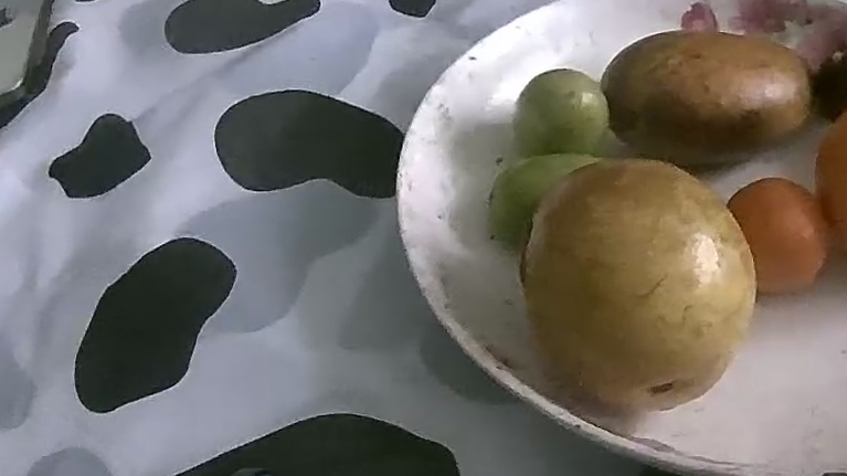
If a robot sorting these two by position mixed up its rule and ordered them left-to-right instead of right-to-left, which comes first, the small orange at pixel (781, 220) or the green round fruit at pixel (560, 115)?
the green round fruit
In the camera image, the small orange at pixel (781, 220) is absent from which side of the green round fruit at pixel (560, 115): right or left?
left
